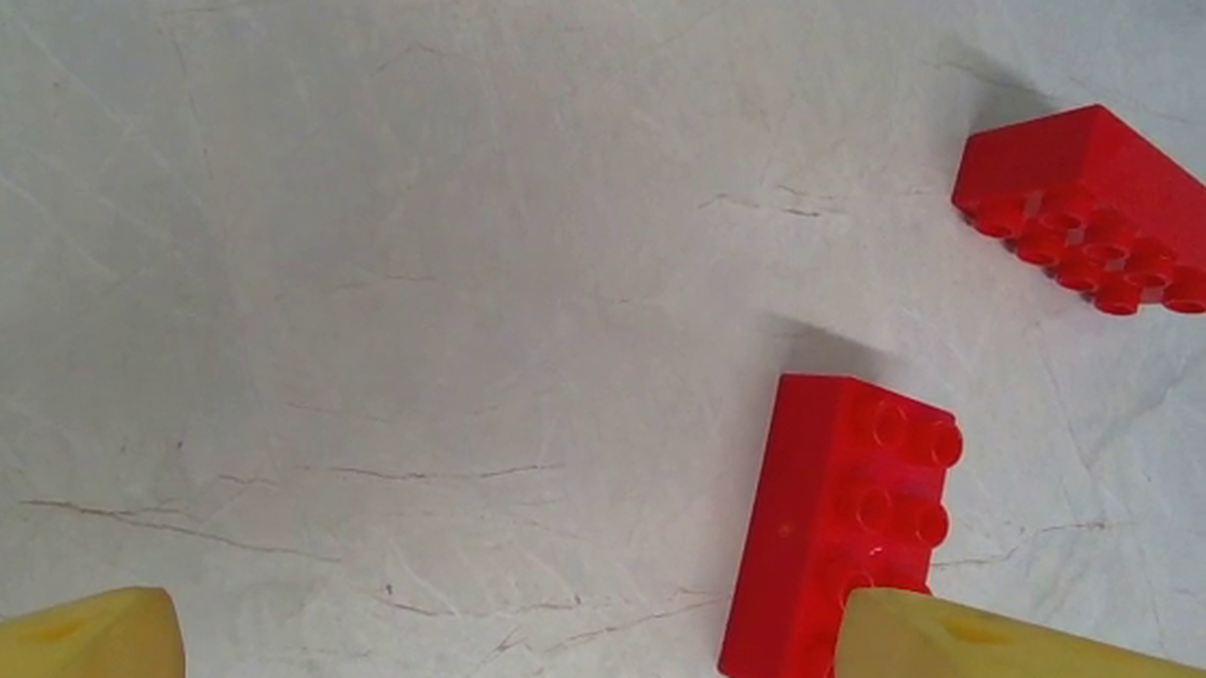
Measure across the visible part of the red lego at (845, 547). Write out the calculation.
Physical size ≈ 3.6 cm
Edges: (750, 527), (929, 566)
Size in pixels = √((929 - 750)² + (566 - 527)²) = 183 px
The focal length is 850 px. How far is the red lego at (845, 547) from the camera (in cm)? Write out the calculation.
Depth = focal length × physical size / size in pixels = 850 × 3.6 / 183 = 16.7 cm
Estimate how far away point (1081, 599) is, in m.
0.218
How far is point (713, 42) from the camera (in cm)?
17.8
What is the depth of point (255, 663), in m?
0.137
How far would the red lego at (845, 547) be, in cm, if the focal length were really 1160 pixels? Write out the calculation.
Depth = focal length × physical size / size in pixels = 1160 × 3.6 / 183 = 22.8 cm
